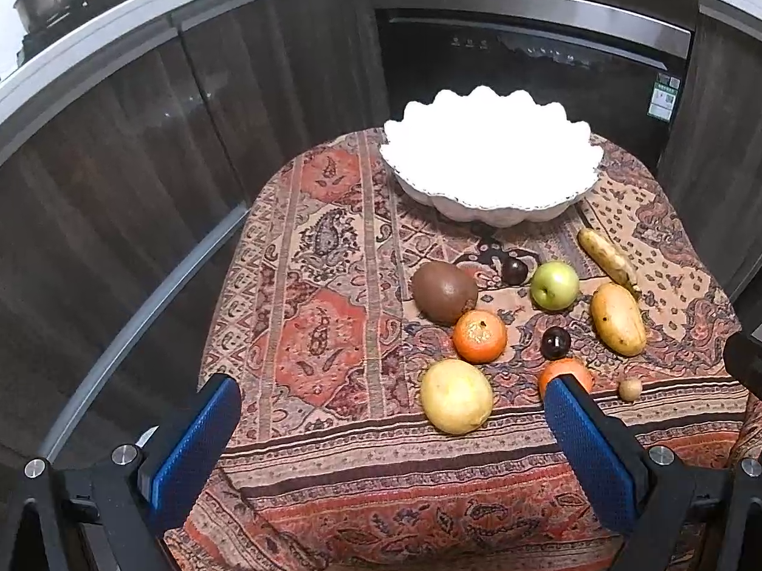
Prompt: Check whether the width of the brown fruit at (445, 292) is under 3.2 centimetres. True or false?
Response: false

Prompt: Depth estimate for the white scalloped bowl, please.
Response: 50.6 centimetres

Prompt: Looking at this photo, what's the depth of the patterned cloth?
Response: 25.4 centimetres

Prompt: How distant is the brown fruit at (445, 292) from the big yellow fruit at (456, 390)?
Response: 9.5 centimetres

